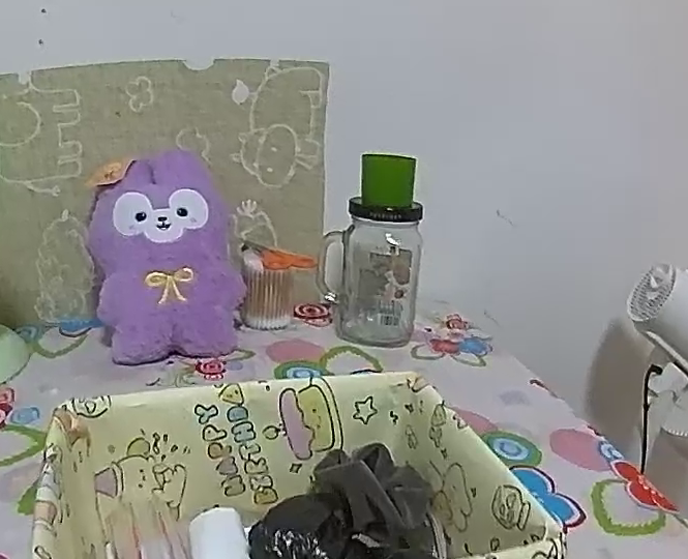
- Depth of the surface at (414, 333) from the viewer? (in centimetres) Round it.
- 67 centimetres
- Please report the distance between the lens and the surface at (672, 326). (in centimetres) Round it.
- 73 centimetres
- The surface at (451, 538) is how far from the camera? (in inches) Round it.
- 11 inches
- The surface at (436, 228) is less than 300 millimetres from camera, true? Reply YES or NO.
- NO
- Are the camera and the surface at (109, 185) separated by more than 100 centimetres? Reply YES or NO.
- NO
